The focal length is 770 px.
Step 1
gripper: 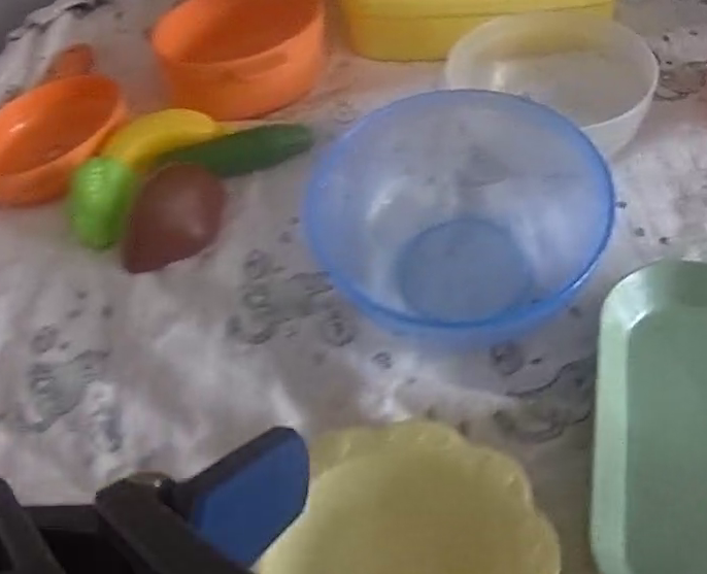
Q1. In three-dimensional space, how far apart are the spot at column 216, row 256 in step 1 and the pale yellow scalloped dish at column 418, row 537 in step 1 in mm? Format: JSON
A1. {"value_mm": 150}

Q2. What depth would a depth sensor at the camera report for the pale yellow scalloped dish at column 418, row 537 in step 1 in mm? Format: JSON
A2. {"value_mm": 218}

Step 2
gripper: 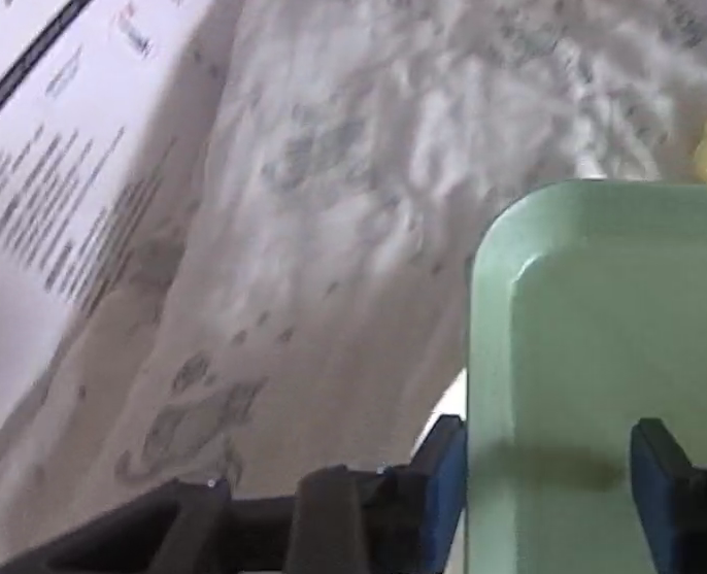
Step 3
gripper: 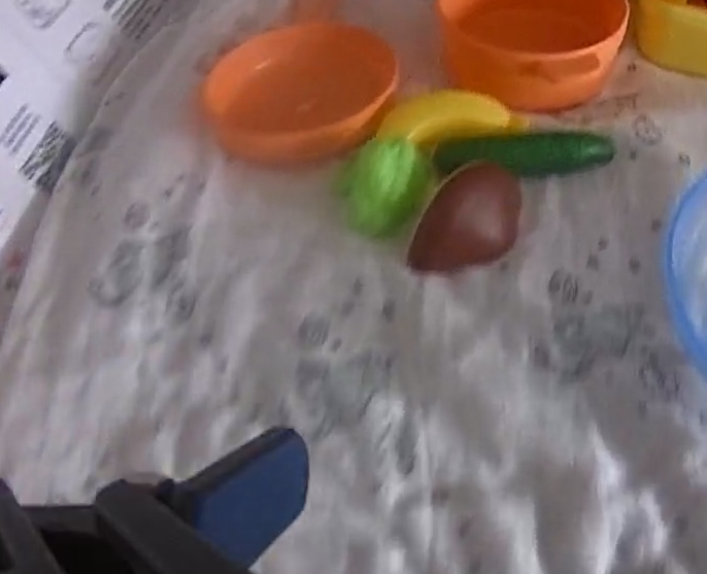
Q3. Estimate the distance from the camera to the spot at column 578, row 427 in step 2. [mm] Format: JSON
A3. {"value_mm": 163}

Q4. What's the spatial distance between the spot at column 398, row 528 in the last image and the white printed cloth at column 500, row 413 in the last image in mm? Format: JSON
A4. {"value_mm": 53}

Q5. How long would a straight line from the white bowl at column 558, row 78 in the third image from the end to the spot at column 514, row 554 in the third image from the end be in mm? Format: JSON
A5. {"value_mm": 246}

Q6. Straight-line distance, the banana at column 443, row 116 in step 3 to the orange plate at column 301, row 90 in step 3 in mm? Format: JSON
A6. {"value_mm": 82}

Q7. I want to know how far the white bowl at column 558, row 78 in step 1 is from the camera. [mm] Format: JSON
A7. {"value_mm": 361}

